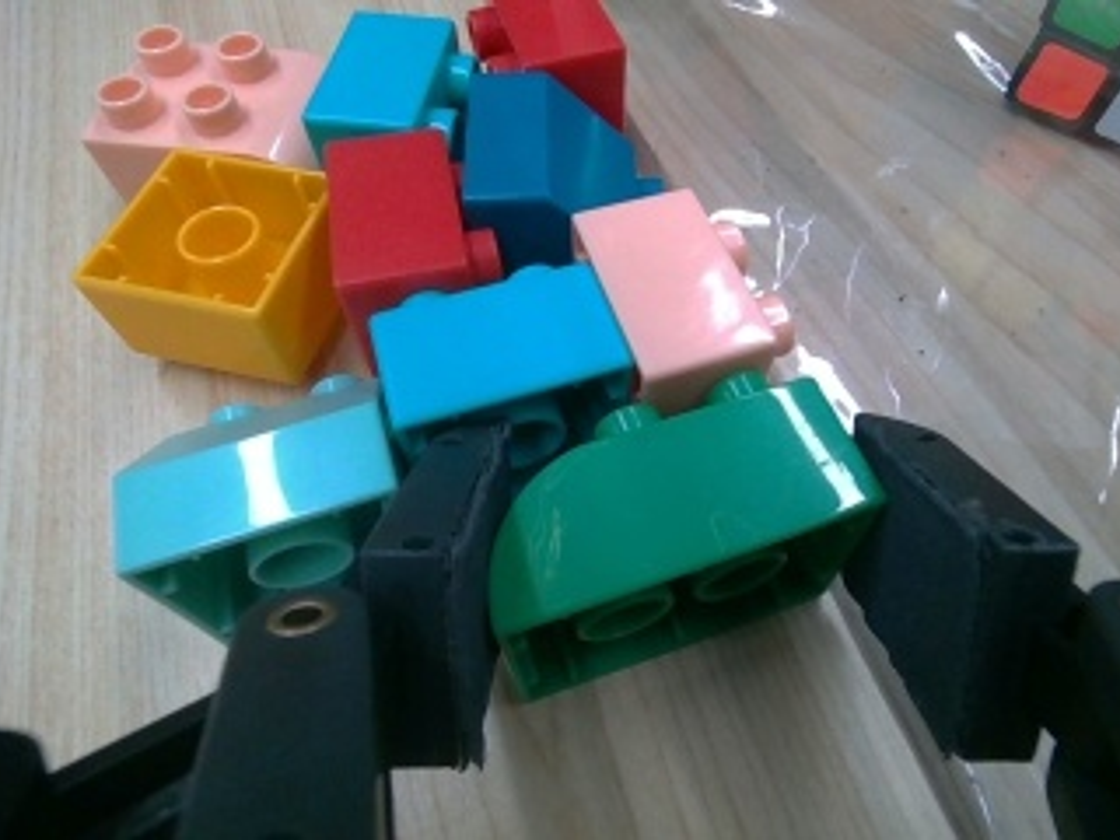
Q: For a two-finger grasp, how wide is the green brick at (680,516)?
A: A gripper closing on the green brick at (680,516) needs an opening of about 4.1 cm.
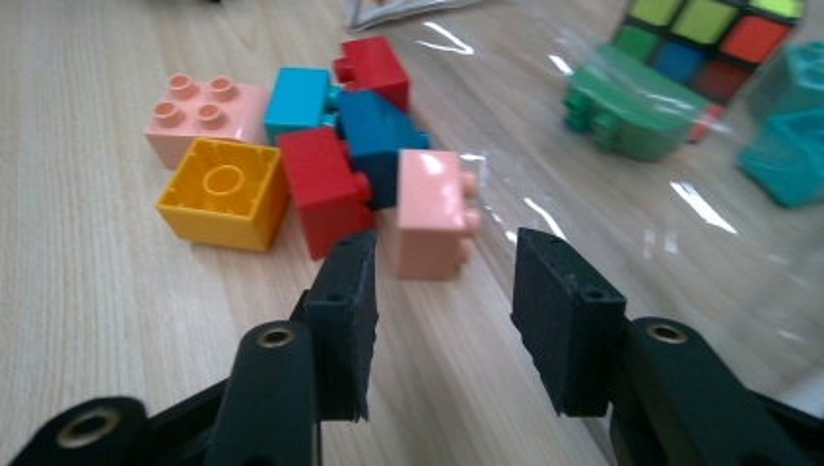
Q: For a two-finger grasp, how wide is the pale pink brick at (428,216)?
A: A gripper closing on the pale pink brick at (428,216) needs an opening of about 2.4 cm.
